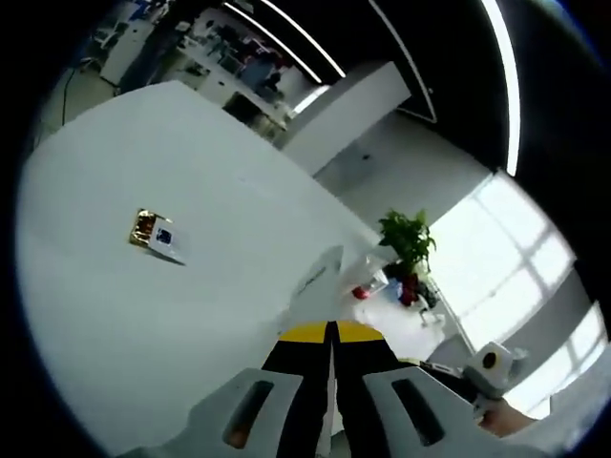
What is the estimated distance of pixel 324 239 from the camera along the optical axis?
707mm

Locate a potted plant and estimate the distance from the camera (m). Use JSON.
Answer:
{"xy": [406, 239], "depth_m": 0.964}

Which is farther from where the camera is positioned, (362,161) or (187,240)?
(362,161)

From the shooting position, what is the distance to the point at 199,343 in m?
0.174

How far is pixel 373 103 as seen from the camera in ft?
7.736

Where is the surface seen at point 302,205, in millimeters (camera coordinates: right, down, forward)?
(-87, -111, 760)

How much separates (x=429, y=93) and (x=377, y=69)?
83.8cm

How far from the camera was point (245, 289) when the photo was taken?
0.292m

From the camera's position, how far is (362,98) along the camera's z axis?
2.274 metres

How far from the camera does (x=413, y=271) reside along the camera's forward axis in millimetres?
1033

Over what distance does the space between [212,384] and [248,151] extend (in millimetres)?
746

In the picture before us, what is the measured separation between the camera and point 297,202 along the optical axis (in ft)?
2.409

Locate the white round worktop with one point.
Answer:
(143,315)

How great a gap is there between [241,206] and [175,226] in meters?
0.195

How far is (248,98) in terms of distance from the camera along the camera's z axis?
5.854ft

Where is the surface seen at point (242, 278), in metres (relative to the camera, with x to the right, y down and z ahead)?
(-0.133, 0.070, 0.303)

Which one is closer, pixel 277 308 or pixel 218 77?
pixel 277 308

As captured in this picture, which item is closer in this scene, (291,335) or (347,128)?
(291,335)

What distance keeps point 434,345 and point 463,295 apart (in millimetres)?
1196
